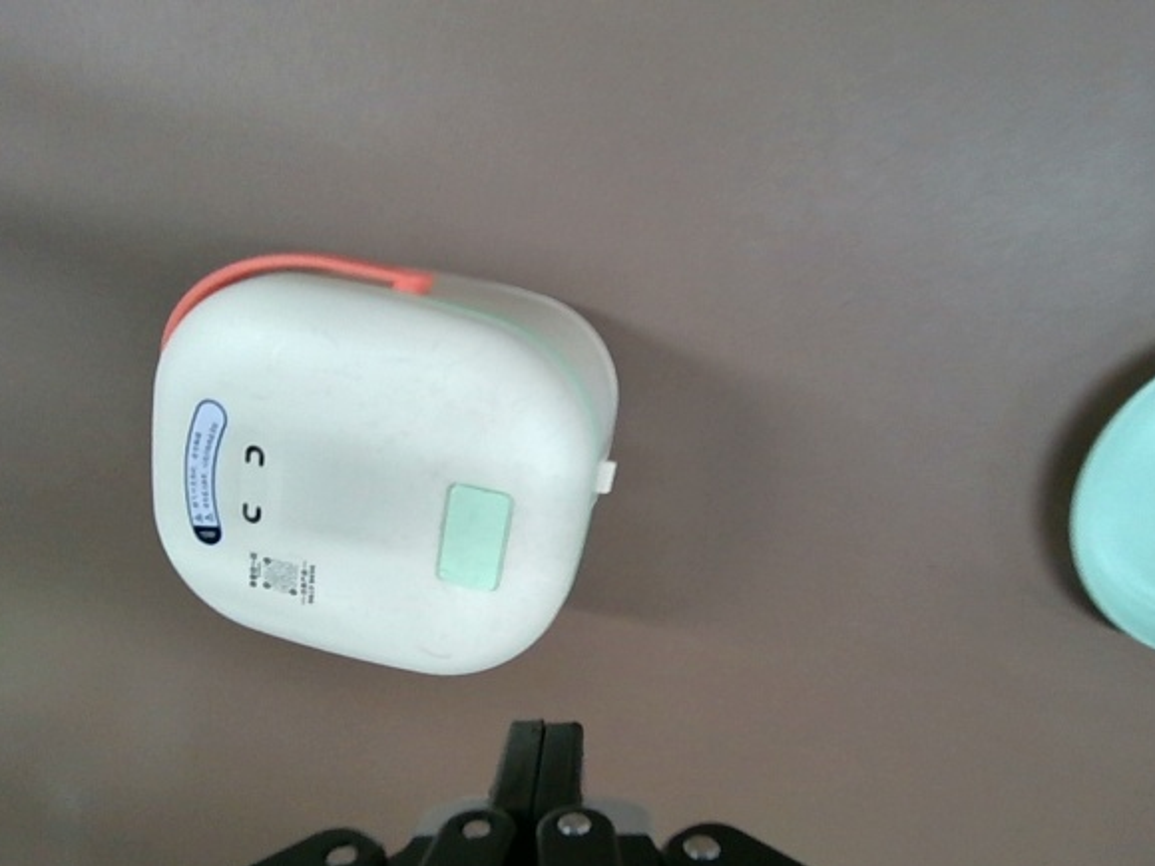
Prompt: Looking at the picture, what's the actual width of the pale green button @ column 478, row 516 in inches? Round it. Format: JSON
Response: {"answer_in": 1}

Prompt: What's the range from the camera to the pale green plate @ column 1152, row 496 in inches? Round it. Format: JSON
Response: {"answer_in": 17}

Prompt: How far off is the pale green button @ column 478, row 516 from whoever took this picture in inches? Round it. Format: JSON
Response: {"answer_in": 12}

